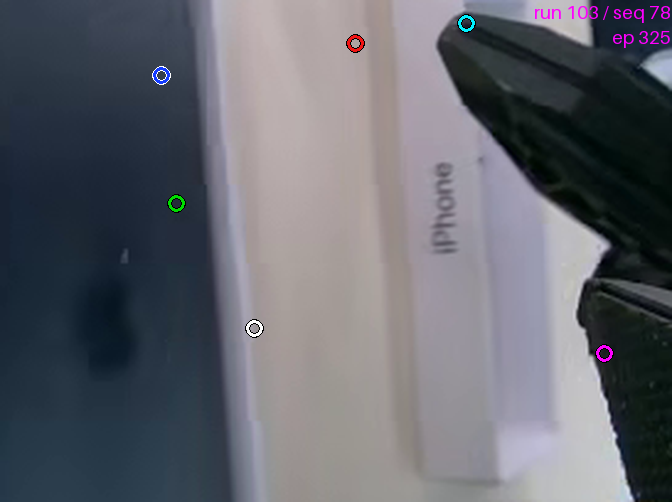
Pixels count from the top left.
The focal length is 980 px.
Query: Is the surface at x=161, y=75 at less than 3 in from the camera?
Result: no
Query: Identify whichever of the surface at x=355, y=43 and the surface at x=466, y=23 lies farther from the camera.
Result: the surface at x=355, y=43
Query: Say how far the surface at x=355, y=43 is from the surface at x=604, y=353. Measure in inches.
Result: 8.7 in
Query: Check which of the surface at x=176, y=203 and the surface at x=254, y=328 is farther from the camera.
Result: the surface at x=254, y=328
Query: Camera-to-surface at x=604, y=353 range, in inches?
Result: 4.2 in
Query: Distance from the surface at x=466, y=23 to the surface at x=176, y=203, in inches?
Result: 3.7 in
